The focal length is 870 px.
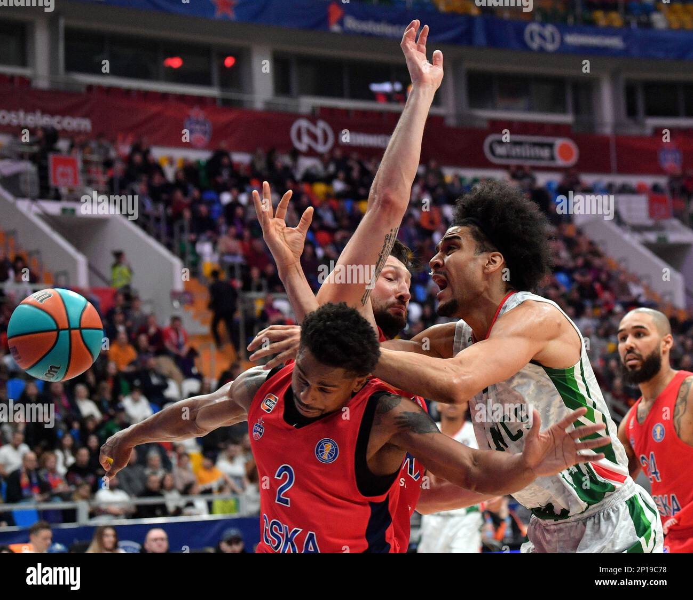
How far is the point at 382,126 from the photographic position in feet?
71.7

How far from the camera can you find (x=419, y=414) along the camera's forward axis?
11.2ft

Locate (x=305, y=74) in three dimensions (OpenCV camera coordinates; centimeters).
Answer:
(-113, -617, 2383)

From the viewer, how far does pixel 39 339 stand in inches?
186

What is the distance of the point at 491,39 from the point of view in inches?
939

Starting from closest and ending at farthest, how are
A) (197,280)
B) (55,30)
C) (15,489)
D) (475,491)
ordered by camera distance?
(475,491), (15,489), (197,280), (55,30)

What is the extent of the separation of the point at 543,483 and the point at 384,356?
2.96 ft

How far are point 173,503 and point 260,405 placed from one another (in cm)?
729

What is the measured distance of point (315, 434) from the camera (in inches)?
136

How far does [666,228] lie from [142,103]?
14696 mm

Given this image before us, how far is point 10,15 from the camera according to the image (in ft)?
65.1

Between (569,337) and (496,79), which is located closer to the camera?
(569,337)

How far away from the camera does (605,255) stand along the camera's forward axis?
23.0 m

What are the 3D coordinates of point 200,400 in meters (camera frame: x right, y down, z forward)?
(-0.71, 0.49, 4.22)

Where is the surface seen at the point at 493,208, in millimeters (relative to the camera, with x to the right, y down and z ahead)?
(682, -422, 4043)

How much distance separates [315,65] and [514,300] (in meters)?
21.2

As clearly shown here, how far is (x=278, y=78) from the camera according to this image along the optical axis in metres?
23.4

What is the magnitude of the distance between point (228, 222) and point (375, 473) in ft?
47.8

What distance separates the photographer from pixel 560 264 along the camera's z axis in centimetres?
2086

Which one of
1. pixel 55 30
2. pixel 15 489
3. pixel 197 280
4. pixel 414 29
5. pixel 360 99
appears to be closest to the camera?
pixel 414 29

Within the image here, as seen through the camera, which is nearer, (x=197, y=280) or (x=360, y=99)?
(x=197, y=280)

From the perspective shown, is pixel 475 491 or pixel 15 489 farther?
pixel 15 489

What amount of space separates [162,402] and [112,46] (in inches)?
468
